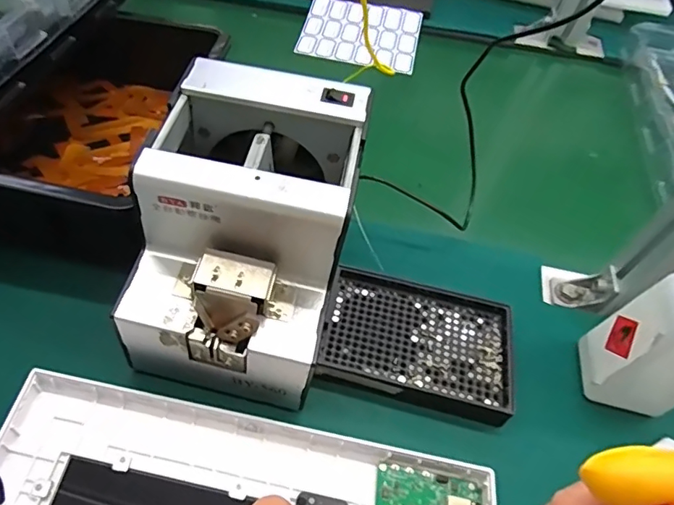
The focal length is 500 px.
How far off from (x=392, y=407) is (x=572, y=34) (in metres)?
0.62

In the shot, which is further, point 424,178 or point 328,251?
point 424,178

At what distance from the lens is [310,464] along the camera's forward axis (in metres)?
0.32

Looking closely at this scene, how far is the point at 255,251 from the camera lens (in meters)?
0.31

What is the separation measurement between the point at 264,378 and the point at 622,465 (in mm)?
209

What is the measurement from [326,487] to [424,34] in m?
0.62

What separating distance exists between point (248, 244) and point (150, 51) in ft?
1.43

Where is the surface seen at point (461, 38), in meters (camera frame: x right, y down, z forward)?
(0.166, -0.296, 0.746)

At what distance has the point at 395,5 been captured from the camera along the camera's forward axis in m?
0.76

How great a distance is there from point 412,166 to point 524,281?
321mm

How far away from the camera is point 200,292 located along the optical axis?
282 millimetres

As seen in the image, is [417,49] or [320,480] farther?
[417,49]

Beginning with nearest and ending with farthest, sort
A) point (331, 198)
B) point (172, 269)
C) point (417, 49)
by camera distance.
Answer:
point (331, 198) → point (172, 269) → point (417, 49)

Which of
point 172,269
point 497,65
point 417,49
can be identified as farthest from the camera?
point 497,65

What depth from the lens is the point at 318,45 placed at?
0.70m

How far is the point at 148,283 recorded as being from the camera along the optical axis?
11.93 inches

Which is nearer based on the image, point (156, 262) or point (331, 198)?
point (331, 198)

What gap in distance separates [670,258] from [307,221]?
0.27 metres

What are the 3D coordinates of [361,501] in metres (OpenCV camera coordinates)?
(0.013, 0.155, 0.313)

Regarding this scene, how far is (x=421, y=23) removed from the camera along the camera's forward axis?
74.6 cm

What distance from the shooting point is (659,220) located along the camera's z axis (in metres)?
0.41

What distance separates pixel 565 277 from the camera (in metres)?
0.47

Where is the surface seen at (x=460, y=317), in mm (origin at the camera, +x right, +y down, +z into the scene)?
(92, 51, 411)
